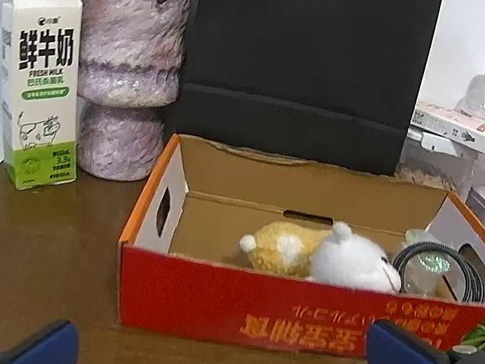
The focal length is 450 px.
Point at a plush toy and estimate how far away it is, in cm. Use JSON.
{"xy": [351, 260], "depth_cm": 28.4}
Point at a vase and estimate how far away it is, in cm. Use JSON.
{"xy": [135, 13], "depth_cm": 41.6}
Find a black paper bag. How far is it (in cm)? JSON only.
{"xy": [310, 35], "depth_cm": 43.8}
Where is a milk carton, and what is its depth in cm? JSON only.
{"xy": [41, 13], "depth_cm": 38.5}
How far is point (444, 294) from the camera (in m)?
0.386
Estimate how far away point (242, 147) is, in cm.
48.9
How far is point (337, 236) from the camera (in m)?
0.291
